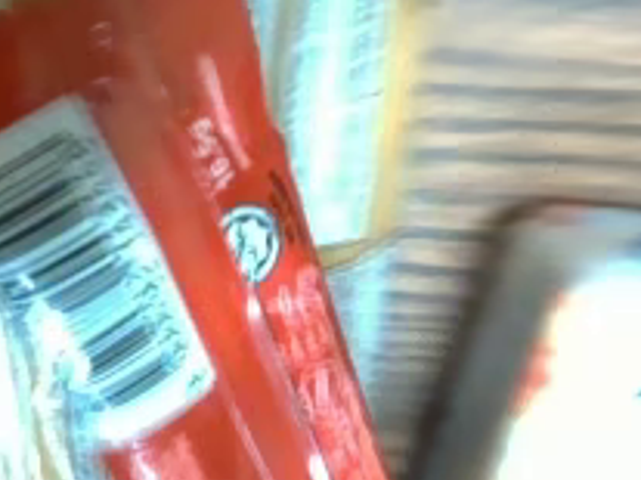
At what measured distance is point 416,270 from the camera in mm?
150

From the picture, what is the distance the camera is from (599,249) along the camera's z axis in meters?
0.143

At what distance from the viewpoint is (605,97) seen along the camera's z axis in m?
0.144

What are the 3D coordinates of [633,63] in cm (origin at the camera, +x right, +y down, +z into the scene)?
(4.0, -2.3, 14.3)

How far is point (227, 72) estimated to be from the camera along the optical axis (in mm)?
92

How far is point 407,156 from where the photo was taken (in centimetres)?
14.2

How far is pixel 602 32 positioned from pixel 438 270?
0.125ft

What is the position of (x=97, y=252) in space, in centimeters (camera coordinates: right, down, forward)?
(-2.1, 0.1, 9.1)

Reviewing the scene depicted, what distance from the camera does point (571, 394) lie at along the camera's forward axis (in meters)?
0.132

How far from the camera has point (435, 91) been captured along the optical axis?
13.9cm

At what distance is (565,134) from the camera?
0.145 meters

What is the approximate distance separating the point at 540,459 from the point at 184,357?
0.059 m

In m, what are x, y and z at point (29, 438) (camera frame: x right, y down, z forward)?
(-0.032, 0.022, 0.106)

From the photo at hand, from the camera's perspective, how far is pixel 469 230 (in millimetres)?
149
